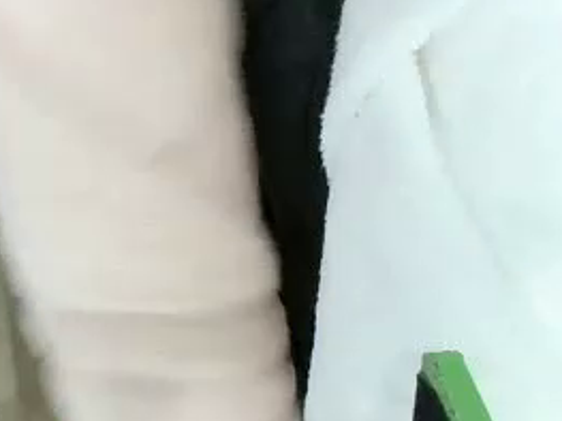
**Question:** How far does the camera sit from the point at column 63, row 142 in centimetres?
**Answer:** 18.7

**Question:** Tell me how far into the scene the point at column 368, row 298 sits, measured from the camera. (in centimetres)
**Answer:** 16.1

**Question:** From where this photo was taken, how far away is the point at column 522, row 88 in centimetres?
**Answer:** 13.7

